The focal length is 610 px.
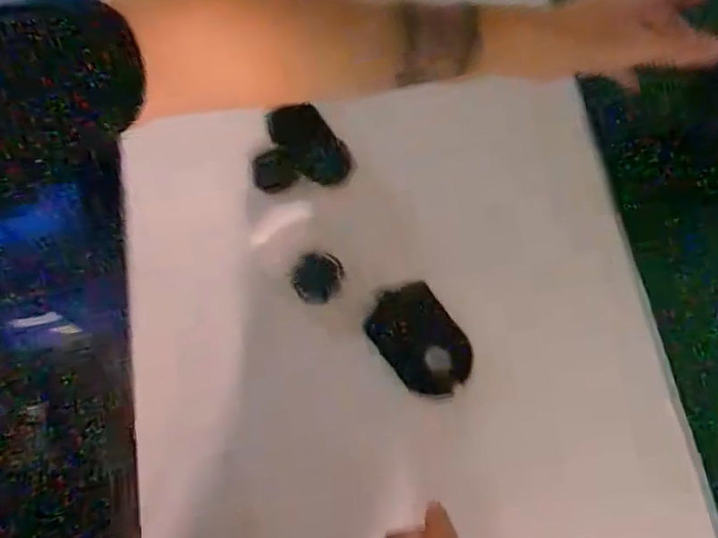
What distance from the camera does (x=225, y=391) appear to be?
1.527 feet

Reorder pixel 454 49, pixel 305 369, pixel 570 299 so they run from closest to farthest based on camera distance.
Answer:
pixel 454 49 → pixel 305 369 → pixel 570 299

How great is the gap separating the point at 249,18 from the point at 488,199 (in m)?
0.26

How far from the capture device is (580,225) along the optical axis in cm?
51.9

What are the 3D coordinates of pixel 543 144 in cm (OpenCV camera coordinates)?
(15.6, -10.6, 51.1)

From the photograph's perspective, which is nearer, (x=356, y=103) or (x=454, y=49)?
(x=454, y=49)

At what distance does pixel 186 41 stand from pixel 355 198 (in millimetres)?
209

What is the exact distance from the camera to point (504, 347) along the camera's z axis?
0.52 m

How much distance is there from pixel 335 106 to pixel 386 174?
0.07 metres

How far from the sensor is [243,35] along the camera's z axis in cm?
36.9

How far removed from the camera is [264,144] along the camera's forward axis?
1.630 feet

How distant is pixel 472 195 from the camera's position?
0.53m

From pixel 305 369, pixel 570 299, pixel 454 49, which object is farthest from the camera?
pixel 570 299

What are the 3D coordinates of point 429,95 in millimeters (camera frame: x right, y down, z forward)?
(58, -144, 502)

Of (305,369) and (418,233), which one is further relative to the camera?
(418,233)

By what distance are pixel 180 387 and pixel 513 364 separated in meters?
0.27

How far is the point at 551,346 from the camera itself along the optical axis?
51.5 cm

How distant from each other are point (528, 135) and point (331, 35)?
20.8 cm

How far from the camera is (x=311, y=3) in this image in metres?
0.36

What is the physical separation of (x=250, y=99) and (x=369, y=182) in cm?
15.7

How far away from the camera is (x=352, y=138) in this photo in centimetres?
52.0

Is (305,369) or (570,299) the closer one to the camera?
(305,369)

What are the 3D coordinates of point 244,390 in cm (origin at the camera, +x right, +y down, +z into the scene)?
(-8.7, 9.2, 46.9)
